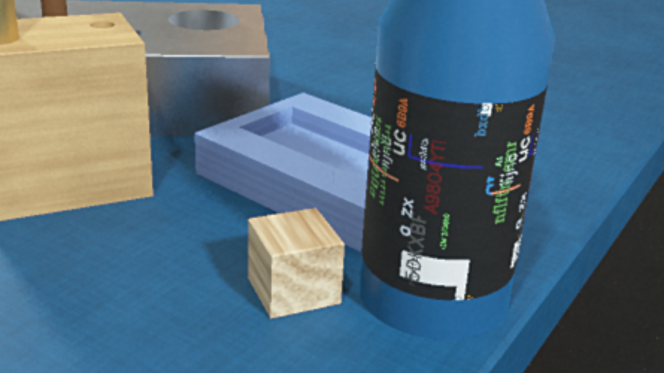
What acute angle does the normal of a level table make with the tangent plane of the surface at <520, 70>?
roughly 0°

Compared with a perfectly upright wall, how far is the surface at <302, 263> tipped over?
roughly 0°

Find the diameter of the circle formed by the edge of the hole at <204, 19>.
roughly 3.5 cm

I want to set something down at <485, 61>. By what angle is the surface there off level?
roughly 87°

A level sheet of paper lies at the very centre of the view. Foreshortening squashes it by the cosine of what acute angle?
roughly 62°

